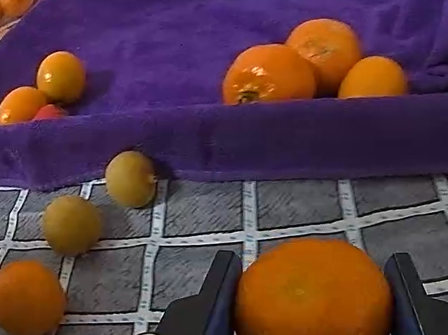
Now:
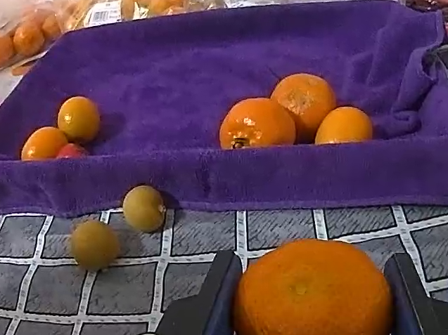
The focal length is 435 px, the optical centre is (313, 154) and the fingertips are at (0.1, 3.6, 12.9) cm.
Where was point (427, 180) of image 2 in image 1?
out of view
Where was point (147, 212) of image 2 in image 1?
[134, 183]
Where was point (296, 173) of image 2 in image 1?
[316, 135]
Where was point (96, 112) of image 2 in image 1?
[81, 69]
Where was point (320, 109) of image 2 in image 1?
[344, 58]
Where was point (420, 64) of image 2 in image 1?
out of view
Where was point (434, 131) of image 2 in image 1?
out of view
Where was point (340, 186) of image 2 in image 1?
[369, 151]
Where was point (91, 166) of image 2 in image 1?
[70, 128]
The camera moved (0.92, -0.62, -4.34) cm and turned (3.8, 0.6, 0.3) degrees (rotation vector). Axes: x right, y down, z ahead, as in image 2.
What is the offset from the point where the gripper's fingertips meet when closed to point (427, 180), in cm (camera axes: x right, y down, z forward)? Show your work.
Same point in image 1: out of view, so can't triangulate
Depth by eye ~ 22.4 cm
Right of the camera = (x - centre x) * depth / focal length = (427 - 313) * 22.4 / 435 = 5.9 cm
Down from the camera = (y - centre y) * depth / focal length = (180 - 154) * 22.4 / 435 = 1.3 cm
From the fingertips = (right, down, depth) - fingertips = (5.9, 1.3, 22.4) - (0.1, 3.6, 12.9) = (5.8, -2.3, 9.5) cm
Between the fingers? no
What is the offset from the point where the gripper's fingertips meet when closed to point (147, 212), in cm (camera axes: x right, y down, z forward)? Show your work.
Same point in image 1: (134, 183)
Lens distortion: large, but it mostly cancels out here
With the camera's turn undone = (134, 183) rotated by (-3.8, -0.6, -0.3) degrees = (128, 213)
Disparity in x = 128 - 147 = -19 px
Pixels from centre = 128 - 313 = -185 px
Depth = (focal length * move right - pixels from centre * move ahead) / disparity = (435 * 0.92 - (-185) * (-4.34)) / (-19) = (400.2 - 802.9) / (-19) = -402.7 / (-19) = 21.2 cm
Right of the camera ~ -8.6 cm
Down from the camera ~ 3.0 cm
From the fingertips = (right, down, depth) - fingertips = (-8.6, 3.0, 21.2) - (0.1, 3.6, 12.9) = (-8.7, -0.6, 8.3) cm
Between the fingers? no
